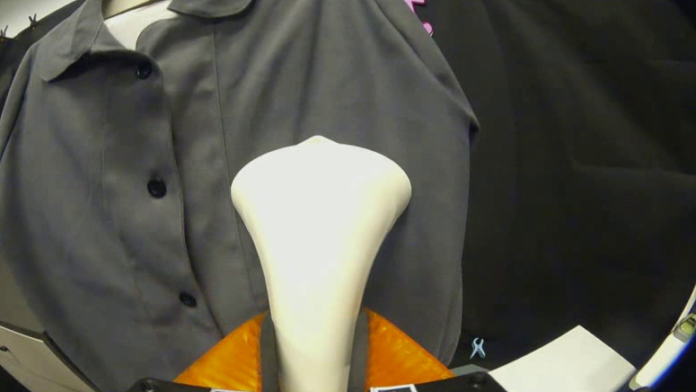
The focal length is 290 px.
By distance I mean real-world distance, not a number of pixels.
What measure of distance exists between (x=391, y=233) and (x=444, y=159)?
0.071 m

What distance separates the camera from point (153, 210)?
0.180 metres

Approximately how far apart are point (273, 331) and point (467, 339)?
4.983 feet

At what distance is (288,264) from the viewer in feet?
0.412

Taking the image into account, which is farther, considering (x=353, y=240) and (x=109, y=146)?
(x=109, y=146)

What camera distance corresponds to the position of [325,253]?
0.128 m

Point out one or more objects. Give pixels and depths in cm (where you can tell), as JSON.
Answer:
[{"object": "white garment steamer", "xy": [319, 254], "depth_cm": 12.7}, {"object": "grey shirt", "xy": [198, 155], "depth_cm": 18.8}, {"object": "grey cabinet", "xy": [1, 325]}]

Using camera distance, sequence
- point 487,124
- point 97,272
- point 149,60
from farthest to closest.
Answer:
point 487,124, point 97,272, point 149,60

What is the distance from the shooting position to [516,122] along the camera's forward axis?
932 millimetres

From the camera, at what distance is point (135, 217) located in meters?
0.178

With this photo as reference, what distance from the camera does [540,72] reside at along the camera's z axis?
79.8cm

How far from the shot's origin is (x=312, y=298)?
11.8 centimetres

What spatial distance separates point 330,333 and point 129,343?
23.5 cm

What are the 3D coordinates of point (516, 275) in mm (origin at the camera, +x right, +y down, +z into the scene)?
(700, 367, 1022)

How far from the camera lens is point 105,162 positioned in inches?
6.65

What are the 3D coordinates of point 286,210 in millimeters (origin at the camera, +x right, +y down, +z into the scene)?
(-29, 8, 137)

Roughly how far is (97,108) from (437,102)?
0.864 ft

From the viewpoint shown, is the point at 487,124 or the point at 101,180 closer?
the point at 101,180
